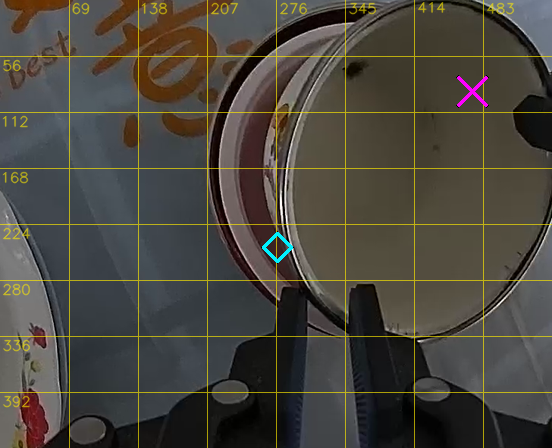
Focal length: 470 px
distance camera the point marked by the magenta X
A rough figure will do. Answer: About 152 millimetres
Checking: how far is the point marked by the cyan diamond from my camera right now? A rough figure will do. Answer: About 147 millimetres
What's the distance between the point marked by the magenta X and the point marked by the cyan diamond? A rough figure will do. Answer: About 89 millimetres
